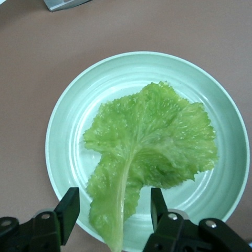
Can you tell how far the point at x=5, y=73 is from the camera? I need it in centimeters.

23.9 centimeters.

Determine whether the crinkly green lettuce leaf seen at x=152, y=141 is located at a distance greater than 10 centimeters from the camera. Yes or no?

Yes.

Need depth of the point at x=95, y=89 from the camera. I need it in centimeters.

22.5 centimeters.

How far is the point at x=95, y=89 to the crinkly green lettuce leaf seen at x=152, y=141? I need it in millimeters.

87 millimeters.

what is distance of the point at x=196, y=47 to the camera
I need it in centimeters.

26.3 centimeters.

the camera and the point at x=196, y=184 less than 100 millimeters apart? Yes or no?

No.

